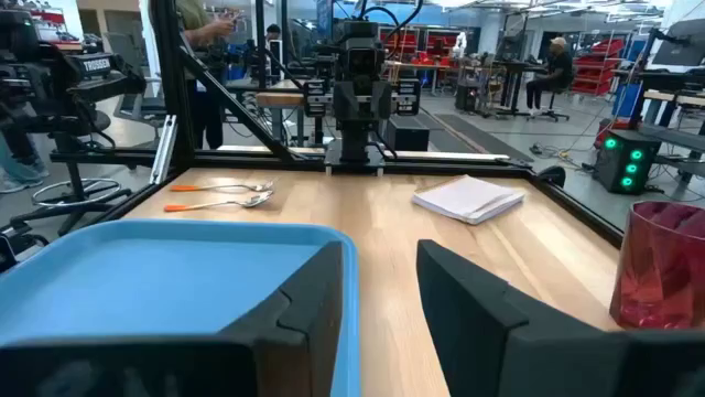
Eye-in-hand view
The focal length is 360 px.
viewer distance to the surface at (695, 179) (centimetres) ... 347
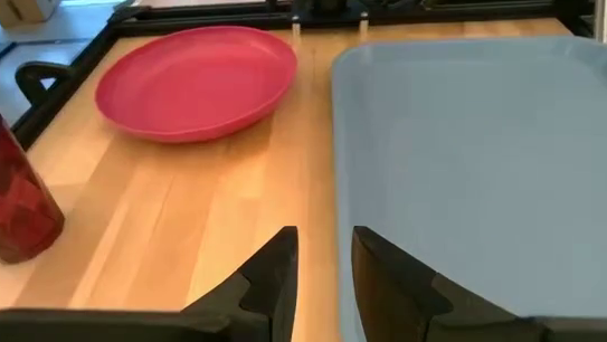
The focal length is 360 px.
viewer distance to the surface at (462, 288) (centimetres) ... 7
